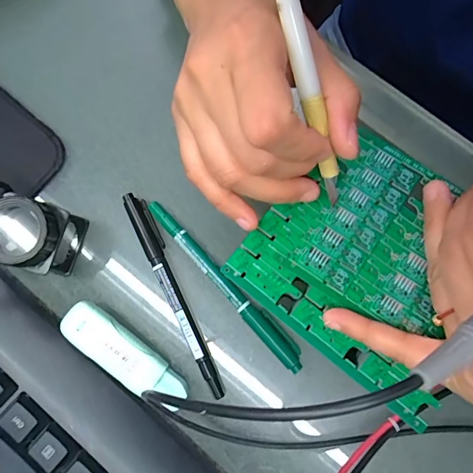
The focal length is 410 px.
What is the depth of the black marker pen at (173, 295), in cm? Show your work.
Opposite edges: (129, 192), (224, 396)
True size parallel to the image plane ≈ 14.3 cm
Size in pixels = √((224 − 129)² + (396 − 192)²) = 225 px
Distance from the camera = focal length × true size / size in pixels = 410 × 14.3 / 225 = 26.1 cm
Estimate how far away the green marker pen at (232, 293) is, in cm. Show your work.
Opposite edges: (153, 201), (301, 368)
True size parallel to the image plane ≈ 14.2 cm
Size in pixels = √((301 − 153)² + (368 − 201)²) = 223 px
Distance from the camera = focal length × true size / size in pixels = 410 × 14.2 / 223 = 26.1 cm
